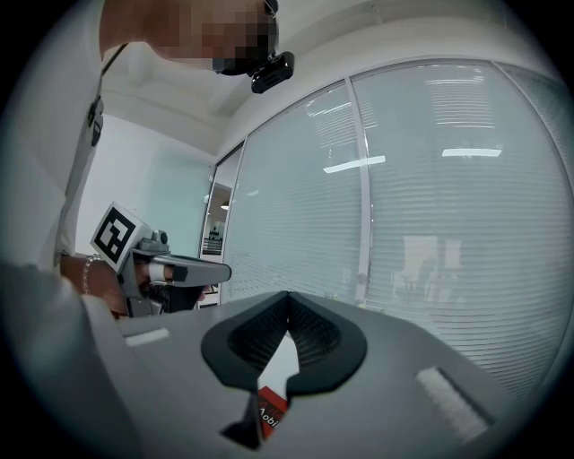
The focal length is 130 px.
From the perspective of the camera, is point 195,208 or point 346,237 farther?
point 195,208

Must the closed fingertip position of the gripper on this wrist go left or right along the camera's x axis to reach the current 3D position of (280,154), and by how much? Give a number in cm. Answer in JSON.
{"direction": "left", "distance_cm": 5.2}

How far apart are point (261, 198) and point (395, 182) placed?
739 mm

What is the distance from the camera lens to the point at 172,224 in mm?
1464

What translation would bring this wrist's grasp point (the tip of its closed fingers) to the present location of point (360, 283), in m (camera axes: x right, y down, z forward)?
(0.259, 0.154, 0.320)

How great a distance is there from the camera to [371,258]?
1.394 feet

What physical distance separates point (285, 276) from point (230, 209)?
80.8 centimetres

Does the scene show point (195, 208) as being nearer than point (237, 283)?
No

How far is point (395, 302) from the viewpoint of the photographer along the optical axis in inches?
13.53

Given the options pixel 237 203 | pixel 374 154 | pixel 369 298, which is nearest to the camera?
pixel 369 298

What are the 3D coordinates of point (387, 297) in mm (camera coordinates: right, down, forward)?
(333, 242, 364)

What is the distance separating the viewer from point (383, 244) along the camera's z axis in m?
0.409

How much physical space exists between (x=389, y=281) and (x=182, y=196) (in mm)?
2241

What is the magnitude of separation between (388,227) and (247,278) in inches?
31.93

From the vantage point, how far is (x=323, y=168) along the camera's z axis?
0.615 meters

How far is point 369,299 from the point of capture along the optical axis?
1.307 ft

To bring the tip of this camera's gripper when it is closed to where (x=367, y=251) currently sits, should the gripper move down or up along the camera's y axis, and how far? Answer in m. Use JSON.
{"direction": "down", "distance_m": 0.039}

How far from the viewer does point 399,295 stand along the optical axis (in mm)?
342

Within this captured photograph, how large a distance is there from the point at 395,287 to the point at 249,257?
0.776m

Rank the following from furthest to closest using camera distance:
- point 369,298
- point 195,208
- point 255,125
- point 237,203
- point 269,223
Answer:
point 195,208 → point 255,125 → point 237,203 → point 269,223 → point 369,298

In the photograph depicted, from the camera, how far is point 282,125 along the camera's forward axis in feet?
2.970

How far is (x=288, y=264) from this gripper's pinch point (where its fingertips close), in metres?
0.557

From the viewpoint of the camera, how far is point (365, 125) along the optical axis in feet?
1.641

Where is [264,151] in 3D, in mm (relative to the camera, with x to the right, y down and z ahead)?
(-195, -577, 977)

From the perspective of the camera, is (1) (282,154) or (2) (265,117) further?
(2) (265,117)

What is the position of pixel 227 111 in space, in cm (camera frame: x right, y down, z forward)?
(-111.6, -206.4, 189.4)

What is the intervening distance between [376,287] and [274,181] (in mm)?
757
